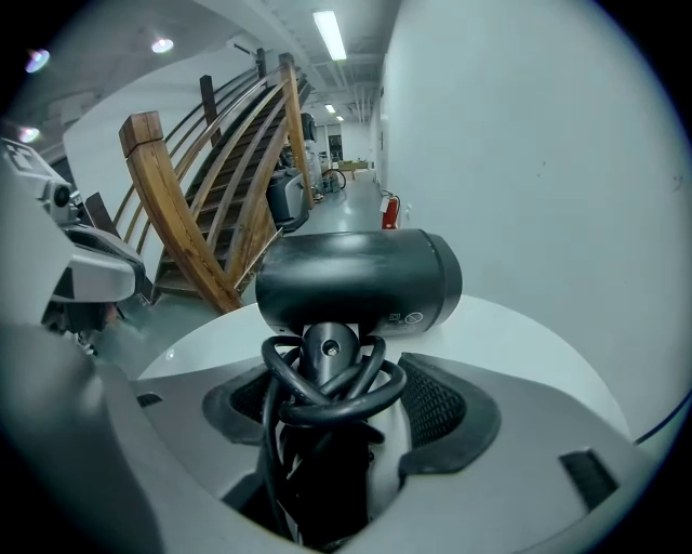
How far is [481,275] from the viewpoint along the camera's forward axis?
37.6 centimetres

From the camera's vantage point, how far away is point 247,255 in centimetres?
126.5

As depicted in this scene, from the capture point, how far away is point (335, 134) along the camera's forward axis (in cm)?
443.7

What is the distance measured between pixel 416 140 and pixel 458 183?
0.65 meters

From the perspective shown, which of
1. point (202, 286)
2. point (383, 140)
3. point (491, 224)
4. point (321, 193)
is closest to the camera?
point (491, 224)

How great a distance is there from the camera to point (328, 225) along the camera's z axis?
204.1 cm

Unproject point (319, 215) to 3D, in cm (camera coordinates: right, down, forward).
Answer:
(-36.7, -85.6, 229.3)

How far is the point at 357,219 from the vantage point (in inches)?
84.37

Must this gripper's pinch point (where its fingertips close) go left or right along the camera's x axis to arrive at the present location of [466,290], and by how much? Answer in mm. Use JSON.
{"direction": "right", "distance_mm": 401}

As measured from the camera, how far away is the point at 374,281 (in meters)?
0.10

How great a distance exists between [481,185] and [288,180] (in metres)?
1.85

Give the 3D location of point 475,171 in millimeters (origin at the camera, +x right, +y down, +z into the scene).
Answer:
(406, -318, 371)

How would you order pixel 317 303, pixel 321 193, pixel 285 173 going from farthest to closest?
pixel 321 193 → pixel 285 173 → pixel 317 303

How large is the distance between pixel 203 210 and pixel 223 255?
64.2 cm

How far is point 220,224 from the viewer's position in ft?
2.77

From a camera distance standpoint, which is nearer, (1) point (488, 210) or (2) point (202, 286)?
(1) point (488, 210)

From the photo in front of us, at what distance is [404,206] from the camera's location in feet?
4.21

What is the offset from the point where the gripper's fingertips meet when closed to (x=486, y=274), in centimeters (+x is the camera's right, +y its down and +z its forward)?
(39.2, -5.2, 25.1)

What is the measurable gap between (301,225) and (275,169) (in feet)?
2.71

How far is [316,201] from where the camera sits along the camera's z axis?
8.806 ft

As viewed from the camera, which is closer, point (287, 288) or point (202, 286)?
point (287, 288)

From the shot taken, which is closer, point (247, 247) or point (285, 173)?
point (247, 247)

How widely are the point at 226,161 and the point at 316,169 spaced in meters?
1.48

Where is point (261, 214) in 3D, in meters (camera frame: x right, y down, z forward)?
(-0.820, -0.583, 1.442)

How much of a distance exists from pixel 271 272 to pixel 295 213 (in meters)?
2.04

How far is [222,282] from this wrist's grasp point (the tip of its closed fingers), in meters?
1.04
